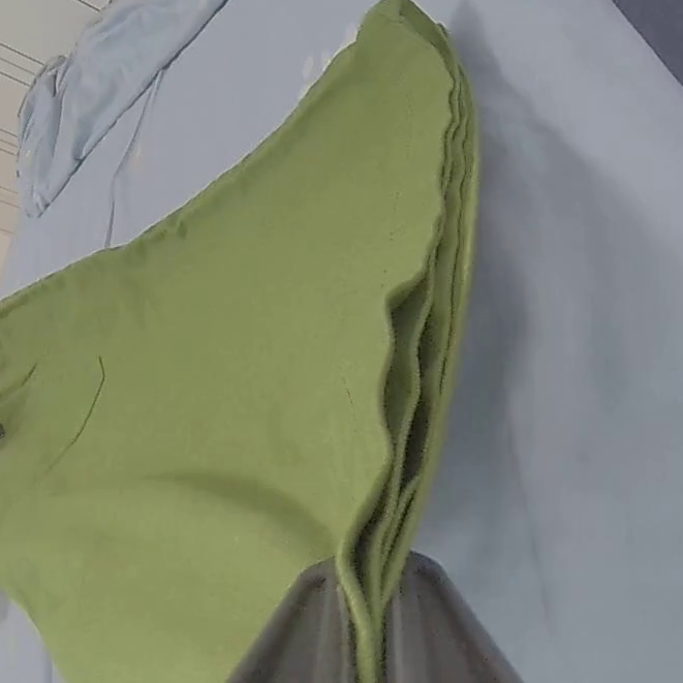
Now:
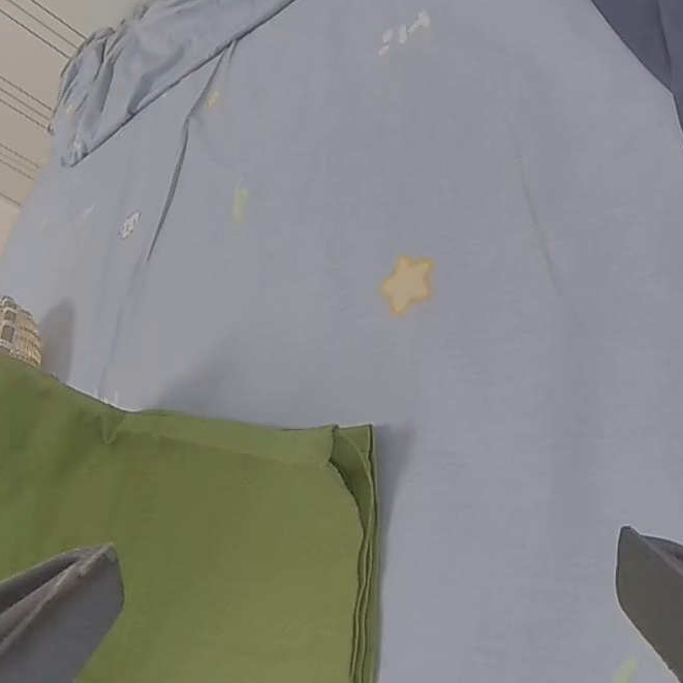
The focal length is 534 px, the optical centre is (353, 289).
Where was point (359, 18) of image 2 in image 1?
[278, 37]
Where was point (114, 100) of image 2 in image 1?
[61, 146]
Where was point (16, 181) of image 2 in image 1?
[12, 215]
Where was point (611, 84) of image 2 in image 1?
[666, 181]
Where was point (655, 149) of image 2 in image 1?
out of view
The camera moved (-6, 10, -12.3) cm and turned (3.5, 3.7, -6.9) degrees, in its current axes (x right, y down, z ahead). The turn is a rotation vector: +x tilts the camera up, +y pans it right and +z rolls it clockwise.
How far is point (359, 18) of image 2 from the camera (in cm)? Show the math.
Same point in image 1: (278, 37)
Lens distortion: too large to triangulate
Depth ~ 48.0 cm
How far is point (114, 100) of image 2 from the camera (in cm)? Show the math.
Same point in image 1: (61, 146)
Lens distortion: too large to triangulate
Depth ~ 90.3 cm
